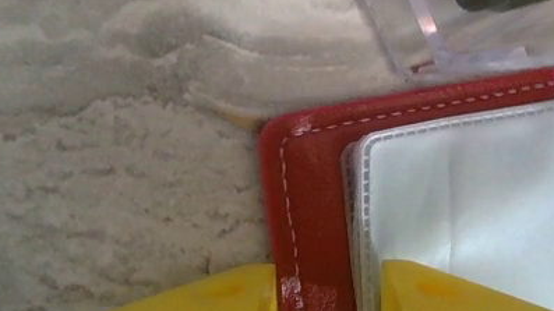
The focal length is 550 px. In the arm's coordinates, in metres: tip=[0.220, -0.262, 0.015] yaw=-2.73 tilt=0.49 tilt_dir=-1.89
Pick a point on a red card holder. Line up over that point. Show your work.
Red card holder: pixel (304, 142)
Spot straight below the gripper: (326, 289)
Offset right in the image ≈ -0.003 m
Offset up in the image ≈ 0.025 m
Image right, in the arm's axes = (cos(yaw), sin(yaw)) = (cos(-2.73), sin(-2.73)) = (-0.916, -0.400)
Image up, in the arm's axes = (-sin(yaw), cos(yaw)) = (0.400, -0.916)
Move = offset right * image right + offset up * image up = -0.003 * (-0.916, -0.400) + 0.025 * (0.400, -0.916) = (0.013, -0.022) m
New position = tip + move = (0.220, -0.262) + (0.013, -0.022) = (0.233, -0.284) m
Length of the move = sqrt(0.013^2 + (-0.022)^2) = 0.026 m
Lined up before the move (within 0.02 m)? 0.026 >= 0.02, so no
